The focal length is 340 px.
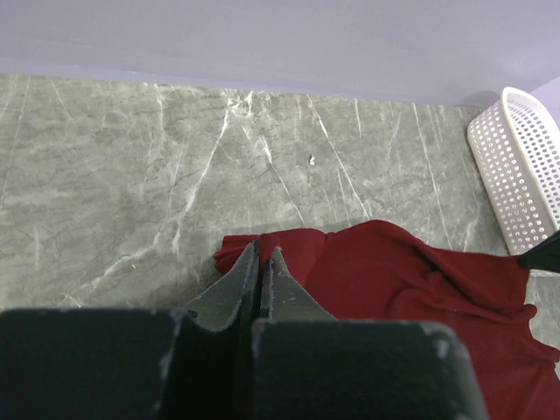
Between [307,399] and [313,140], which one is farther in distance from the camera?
[313,140]

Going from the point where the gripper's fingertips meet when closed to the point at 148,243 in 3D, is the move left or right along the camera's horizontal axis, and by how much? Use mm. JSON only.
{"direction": "left", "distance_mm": 98}

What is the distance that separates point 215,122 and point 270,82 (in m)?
0.097

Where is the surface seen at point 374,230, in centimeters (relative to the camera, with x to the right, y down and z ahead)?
(10.9, 2.1, 38.7)

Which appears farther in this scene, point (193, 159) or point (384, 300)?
point (384, 300)

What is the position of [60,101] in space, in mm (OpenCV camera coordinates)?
(-173, -88, 269)

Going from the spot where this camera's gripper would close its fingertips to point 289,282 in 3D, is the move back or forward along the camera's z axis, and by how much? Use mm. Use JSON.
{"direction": "back", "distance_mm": 49}

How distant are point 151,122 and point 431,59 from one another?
0.377 m

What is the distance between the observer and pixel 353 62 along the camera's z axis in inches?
16.07

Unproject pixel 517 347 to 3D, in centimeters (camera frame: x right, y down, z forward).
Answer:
(34.8, 19.8, 49.4)

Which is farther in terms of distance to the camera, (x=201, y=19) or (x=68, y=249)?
(x=201, y=19)

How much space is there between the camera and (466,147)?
635 millimetres

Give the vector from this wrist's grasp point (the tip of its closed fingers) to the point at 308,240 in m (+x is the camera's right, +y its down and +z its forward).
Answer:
(0.035, 0.009, 0.181)

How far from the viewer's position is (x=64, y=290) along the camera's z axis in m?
0.231

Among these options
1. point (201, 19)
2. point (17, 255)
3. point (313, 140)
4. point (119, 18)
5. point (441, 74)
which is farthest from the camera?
point (441, 74)

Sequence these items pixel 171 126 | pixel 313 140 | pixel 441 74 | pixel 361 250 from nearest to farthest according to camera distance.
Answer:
pixel 171 126, pixel 361 250, pixel 313 140, pixel 441 74

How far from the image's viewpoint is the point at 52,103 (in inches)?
10.45

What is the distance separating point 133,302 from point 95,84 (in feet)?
0.610

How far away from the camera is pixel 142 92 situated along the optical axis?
310 mm

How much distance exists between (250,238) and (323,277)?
8.5cm

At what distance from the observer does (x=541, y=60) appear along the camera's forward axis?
1.928ft

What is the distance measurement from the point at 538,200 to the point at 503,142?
11.4cm

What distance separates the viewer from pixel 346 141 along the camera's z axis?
44.8 cm

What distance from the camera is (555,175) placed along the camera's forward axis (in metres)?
0.696

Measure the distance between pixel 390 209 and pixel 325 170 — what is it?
111mm

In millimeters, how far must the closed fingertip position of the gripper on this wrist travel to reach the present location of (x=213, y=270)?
156

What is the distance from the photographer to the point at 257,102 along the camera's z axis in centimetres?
38.4
